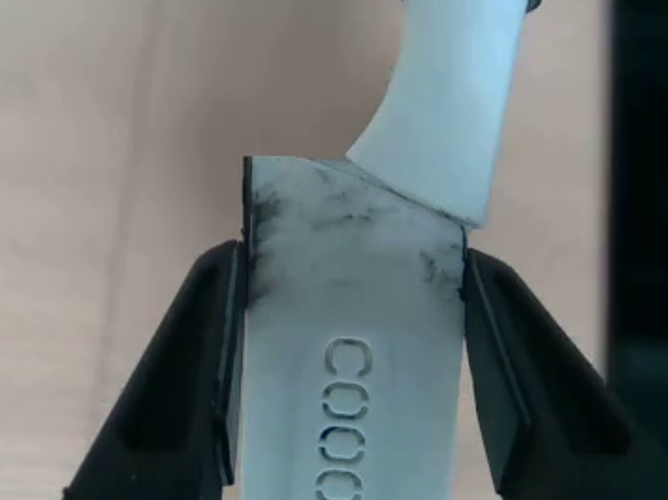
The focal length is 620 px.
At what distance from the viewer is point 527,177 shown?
0.283 m

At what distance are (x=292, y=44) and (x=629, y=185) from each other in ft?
0.549

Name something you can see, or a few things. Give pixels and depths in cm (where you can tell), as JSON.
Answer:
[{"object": "white handle", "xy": [458, 76]}, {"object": "perforated blade", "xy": [354, 414], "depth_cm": 13.0}]

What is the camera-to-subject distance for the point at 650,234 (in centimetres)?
27.7

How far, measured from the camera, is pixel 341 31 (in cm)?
30.0

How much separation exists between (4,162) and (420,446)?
0.784 feet

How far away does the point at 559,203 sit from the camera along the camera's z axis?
0.280 m

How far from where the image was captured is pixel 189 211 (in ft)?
0.901

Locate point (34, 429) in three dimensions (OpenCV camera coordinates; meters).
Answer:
(-0.126, 0.075, 0.249)

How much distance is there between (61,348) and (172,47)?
0.490ft

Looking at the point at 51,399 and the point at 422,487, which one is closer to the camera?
the point at 422,487

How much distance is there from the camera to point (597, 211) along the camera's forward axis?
27.9 cm

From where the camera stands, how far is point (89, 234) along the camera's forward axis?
0.888 feet

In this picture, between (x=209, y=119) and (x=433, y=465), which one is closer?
(x=433, y=465)

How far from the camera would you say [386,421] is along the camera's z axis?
0.131 metres

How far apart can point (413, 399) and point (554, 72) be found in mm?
218

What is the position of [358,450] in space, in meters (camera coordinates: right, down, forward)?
(0.005, 0.043, 0.132)
